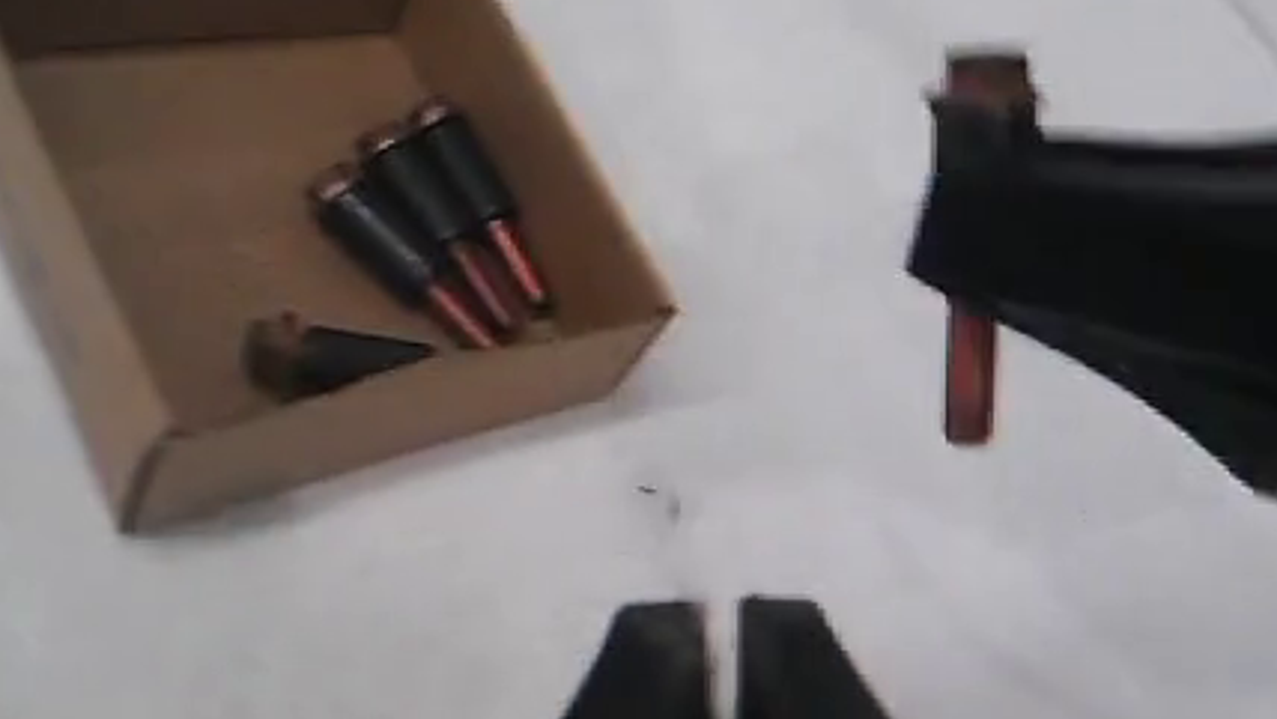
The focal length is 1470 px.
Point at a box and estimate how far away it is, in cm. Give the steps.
Pixel: (144, 82)
Opposite edges: (12, 268), (530, 53)
Size in pixels = sqrt((530 - 12)^2 + (268 - 53)^2) = 561 px
Physical size ≈ 15.4 cm
Depth = focal length * physical size / size in pixels = 1470 * 15.4 / 561 = 40.4 cm
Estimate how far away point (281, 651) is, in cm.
35.5
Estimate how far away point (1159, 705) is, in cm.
46.4
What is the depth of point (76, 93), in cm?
41.4
